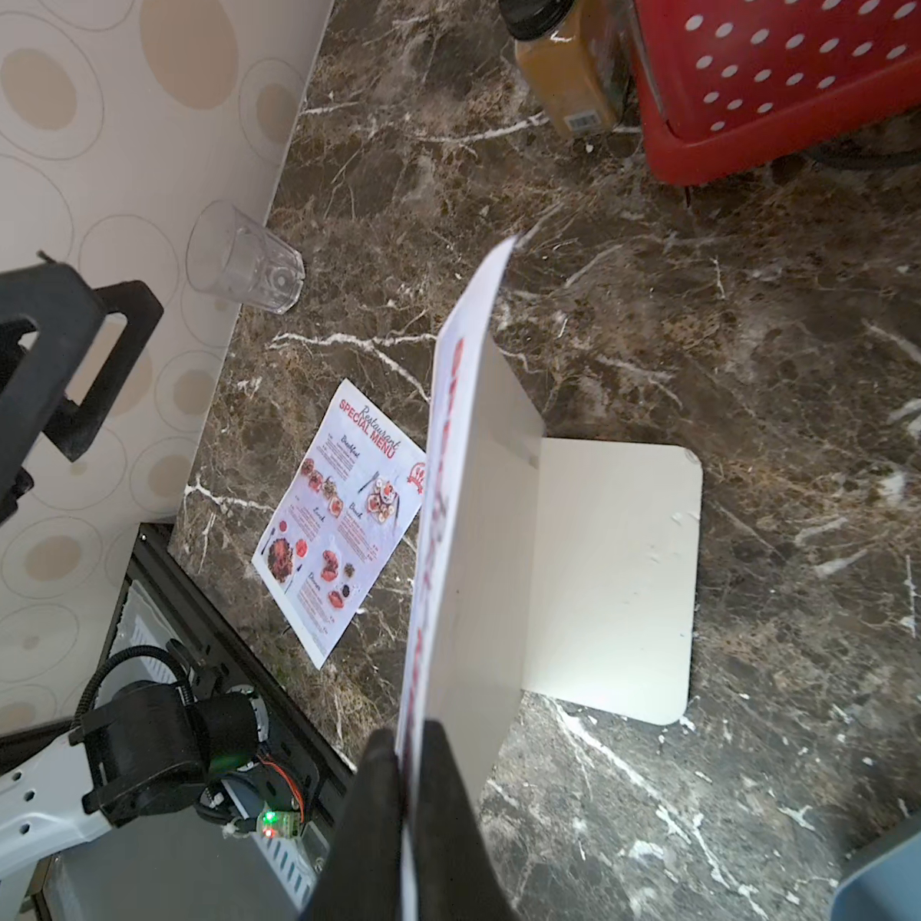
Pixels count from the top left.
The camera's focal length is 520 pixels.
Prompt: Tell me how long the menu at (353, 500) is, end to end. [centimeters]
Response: 20.7 centimeters

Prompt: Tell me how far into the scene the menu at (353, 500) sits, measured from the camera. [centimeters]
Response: 46.0 centimeters

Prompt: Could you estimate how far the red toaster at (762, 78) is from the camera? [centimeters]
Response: 23.9 centimeters

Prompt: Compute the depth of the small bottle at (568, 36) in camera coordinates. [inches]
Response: 11.2 inches

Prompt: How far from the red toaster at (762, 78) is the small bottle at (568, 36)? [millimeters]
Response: 102 millimeters

